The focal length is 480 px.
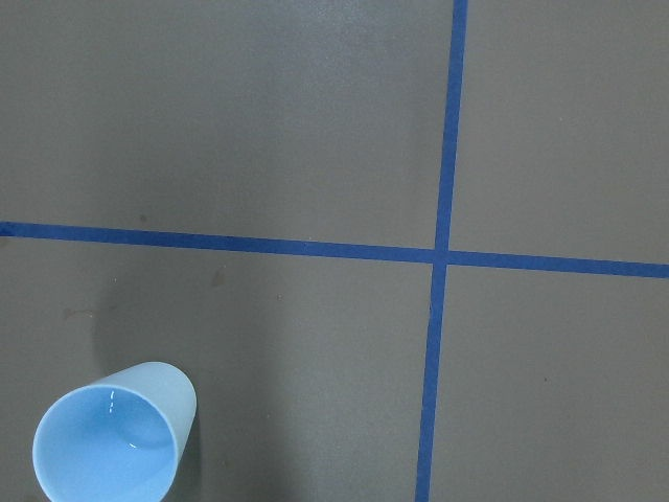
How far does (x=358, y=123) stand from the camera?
333 millimetres

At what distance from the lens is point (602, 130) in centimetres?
33.9

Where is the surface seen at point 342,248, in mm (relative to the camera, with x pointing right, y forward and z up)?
(5, 337, 0)

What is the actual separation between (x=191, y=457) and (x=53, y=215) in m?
0.193

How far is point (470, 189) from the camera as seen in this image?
33.8cm

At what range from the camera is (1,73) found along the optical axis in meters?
0.323

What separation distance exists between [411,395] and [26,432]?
0.272 metres

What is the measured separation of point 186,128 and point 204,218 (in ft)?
0.204

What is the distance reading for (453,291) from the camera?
1.120 feet

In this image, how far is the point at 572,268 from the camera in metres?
0.344

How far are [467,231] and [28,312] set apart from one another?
0.310 metres

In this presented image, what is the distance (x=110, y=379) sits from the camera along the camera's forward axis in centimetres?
26.9

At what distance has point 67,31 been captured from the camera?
323mm

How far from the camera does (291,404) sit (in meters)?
0.341

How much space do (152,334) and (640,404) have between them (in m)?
0.355

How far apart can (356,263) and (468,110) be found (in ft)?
0.431

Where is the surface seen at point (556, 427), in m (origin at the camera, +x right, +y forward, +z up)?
(0.161, 0.350, -0.129)

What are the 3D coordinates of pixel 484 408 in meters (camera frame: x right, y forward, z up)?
(0.108, 0.347, -0.115)
